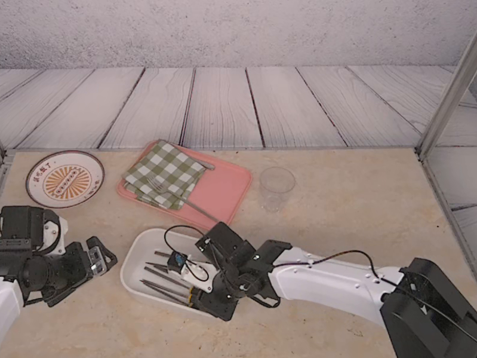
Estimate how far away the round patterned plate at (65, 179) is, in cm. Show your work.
Endpoints: (26, 179), (104, 179)
Real span ≈ 20.2 cm
Apparent span = 104 - 26 = 78 px
Focal length ≈ 450 px
Distance = focal length × real span / apparent span = 450 × 20.2 / 78 = 116.5 cm
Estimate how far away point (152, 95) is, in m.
1.135
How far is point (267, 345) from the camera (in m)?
0.889
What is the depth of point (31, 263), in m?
0.604
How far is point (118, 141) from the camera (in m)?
1.253
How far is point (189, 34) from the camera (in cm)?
101.9
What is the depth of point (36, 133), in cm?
123.8
